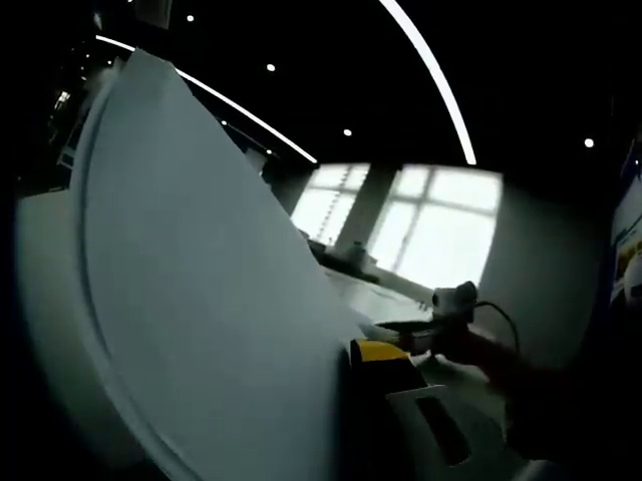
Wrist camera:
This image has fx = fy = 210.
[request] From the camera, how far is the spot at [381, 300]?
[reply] 0.94 meters
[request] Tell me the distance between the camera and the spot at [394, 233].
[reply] 3.01 meters
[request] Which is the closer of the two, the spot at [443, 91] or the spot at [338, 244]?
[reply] the spot at [443, 91]
